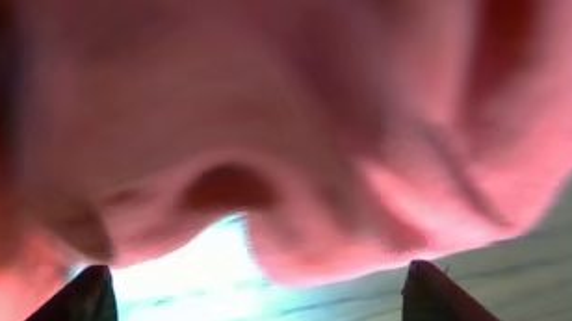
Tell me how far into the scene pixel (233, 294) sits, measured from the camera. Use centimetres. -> 14.9
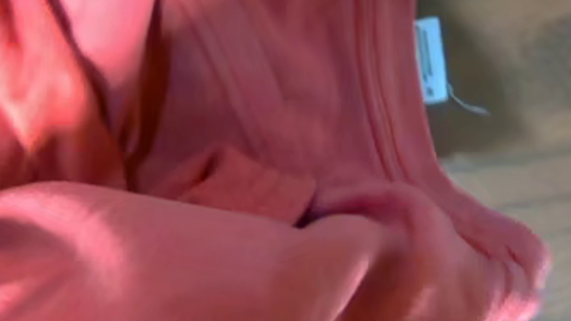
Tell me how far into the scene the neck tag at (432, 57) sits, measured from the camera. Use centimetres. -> 21.6
